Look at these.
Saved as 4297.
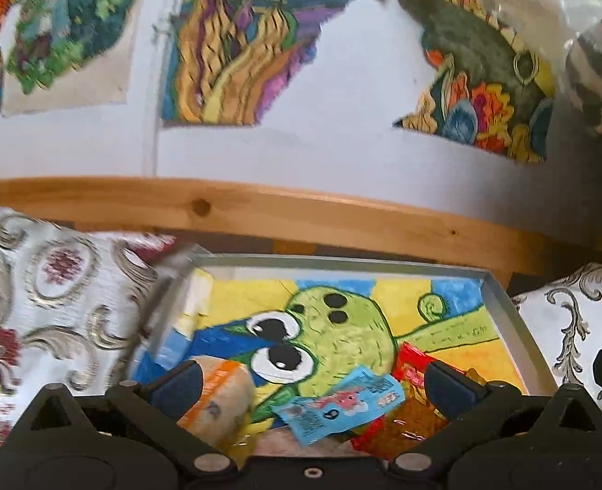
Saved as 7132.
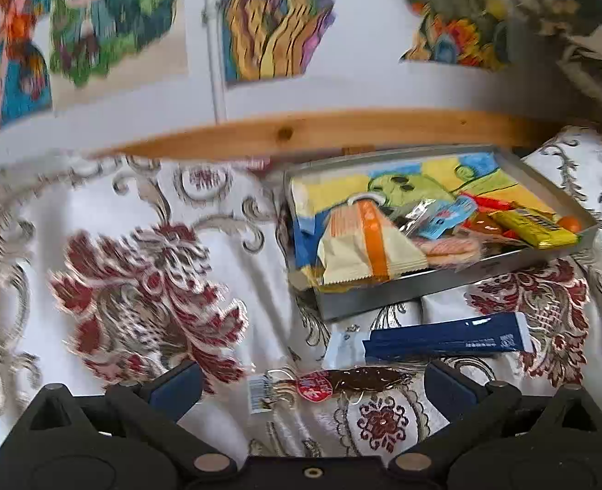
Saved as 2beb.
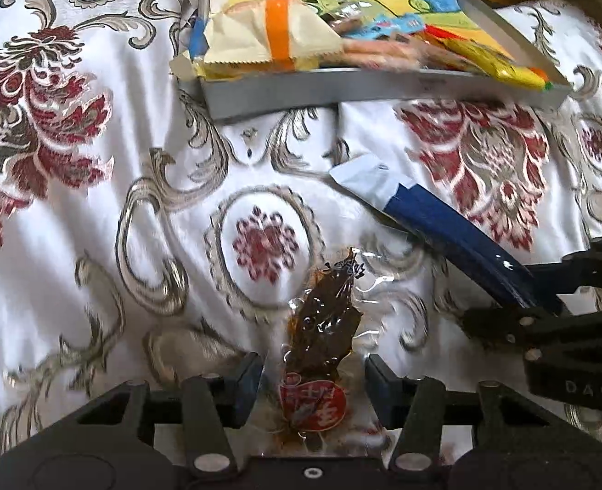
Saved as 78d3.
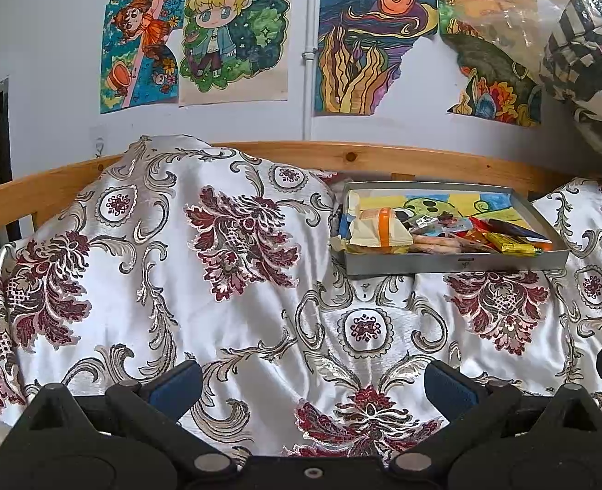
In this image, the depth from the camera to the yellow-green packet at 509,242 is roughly 0.401 meters.
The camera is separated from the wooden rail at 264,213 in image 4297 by 0.366 meters.
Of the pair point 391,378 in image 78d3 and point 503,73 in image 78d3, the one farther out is point 503,73 in image 78d3.
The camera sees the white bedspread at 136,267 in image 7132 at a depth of 0.242 meters.
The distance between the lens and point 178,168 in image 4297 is 0.415 meters.
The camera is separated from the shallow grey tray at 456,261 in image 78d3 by 0.431 meters.
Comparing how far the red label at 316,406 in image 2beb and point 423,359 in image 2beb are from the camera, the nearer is the red label at 316,406 in image 2beb.
